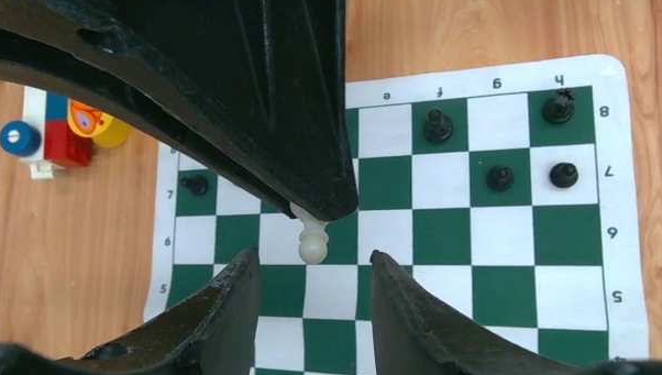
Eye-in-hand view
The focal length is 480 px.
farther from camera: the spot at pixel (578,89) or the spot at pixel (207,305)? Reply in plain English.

Of the two, the spot at pixel (578,89) and the spot at pixel (207,305), the farther is the spot at pixel (578,89).

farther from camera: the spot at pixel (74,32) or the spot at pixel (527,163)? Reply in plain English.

Of the two, the spot at pixel (74,32) and the spot at pixel (527,163), the farther is the spot at pixel (527,163).

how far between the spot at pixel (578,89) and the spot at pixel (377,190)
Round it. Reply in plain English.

The vector from the spot at pixel (578,89) to the spot at pixel (377,190) has a length of 14 cm.

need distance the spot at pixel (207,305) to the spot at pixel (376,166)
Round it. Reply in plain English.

The 3D distance between the spot at pixel (207,305) and the spot at pixel (376,166) comes to 24 cm.

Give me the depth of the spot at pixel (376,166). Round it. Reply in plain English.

Measured from the camera, the spot at pixel (376,166) is 33 cm away.

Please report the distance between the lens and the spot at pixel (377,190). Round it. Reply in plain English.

The estimated depth of the spot at pixel (377,190) from the camera is 33 cm.

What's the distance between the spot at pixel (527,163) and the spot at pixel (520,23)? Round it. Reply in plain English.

Going straight from the spot at pixel (527,163) to the spot at pixel (520,23) covers 10 cm.

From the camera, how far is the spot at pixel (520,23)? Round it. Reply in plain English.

In this image, the depth of the spot at pixel (520,23) is roughly 32 cm.

